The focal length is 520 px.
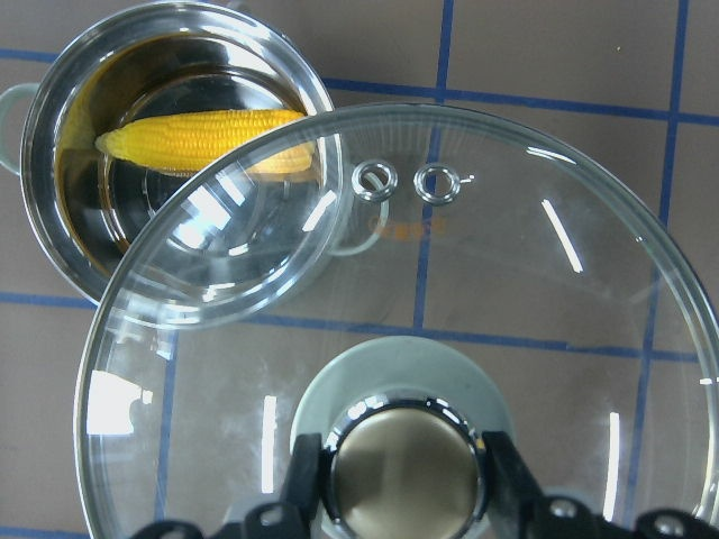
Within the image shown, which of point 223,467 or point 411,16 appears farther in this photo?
point 411,16

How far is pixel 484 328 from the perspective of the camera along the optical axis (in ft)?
1.604

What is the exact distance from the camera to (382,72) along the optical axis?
0.511 metres

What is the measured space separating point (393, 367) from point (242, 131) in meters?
0.308

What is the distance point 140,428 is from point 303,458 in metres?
0.114

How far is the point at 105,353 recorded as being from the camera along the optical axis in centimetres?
21.4

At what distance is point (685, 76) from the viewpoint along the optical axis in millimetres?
515

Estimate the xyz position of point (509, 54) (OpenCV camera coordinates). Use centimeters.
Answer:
(14.1, -20.9, 51.3)

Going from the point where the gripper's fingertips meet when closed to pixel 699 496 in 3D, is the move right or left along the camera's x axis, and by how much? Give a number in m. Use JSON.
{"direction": "right", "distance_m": 0.120}

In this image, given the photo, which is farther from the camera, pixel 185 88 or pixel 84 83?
pixel 185 88

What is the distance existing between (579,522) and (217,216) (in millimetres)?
174

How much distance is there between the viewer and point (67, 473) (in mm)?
523

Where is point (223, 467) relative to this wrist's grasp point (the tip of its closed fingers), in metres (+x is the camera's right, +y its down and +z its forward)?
(-0.073, 0.027, 0.065)

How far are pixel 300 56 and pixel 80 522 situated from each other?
0.503 metres

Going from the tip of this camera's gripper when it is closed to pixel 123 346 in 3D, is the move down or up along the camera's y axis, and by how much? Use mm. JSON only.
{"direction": "up", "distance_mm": 26}

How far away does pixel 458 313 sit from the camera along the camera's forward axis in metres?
0.471

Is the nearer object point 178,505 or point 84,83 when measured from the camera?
point 178,505

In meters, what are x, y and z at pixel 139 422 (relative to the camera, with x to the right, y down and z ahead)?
(-0.096, 0.066, 0.219)

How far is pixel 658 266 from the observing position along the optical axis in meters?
0.215

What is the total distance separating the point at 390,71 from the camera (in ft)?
1.676

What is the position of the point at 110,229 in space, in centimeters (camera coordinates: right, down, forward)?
(-22.0, -3.1, 44.6)

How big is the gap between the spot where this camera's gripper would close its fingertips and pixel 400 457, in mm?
22

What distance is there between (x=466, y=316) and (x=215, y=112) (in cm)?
28.1

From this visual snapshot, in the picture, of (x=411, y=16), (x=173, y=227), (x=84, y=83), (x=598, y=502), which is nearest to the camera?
(x=173, y=227)

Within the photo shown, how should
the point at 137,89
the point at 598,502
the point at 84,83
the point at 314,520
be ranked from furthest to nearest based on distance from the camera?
the point at 137,89
the point at 84,83
the point at 598,502
the point at 314,520

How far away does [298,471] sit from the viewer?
0.430 ft

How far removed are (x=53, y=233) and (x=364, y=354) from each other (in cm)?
32.3
